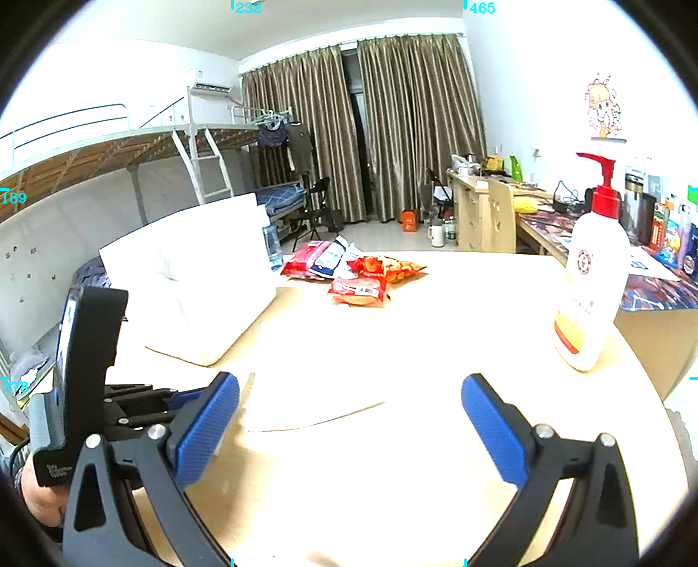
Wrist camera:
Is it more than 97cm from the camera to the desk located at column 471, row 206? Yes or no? yes
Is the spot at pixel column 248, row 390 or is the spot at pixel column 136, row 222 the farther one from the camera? the spot at pixel column 136, row 222
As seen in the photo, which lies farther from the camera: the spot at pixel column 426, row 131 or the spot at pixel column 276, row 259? the spot at pixel column 426, row 131
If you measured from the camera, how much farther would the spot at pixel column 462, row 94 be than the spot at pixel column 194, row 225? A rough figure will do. 218cm
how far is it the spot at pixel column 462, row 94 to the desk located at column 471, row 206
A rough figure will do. 223cm
